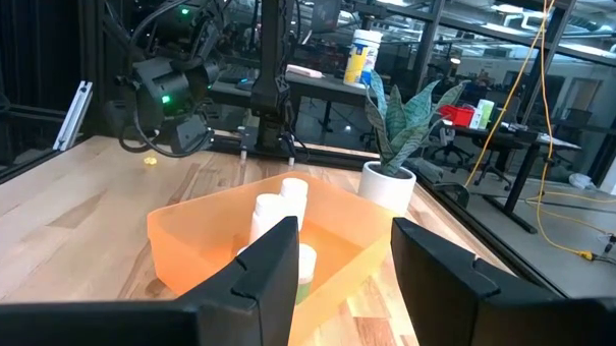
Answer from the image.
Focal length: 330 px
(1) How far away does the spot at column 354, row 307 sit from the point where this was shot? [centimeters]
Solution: About 34.6 centimeters from the camera.
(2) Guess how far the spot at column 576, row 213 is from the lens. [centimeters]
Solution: 315.3 centimeters from the camera.
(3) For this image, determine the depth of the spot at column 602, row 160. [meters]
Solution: Depth: 3.693 meters.
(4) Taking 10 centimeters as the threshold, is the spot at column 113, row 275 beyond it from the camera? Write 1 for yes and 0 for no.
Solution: 1
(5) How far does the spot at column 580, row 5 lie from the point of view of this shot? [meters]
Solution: 3.368 meters.
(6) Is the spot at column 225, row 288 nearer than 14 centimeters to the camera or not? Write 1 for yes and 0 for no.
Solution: 1
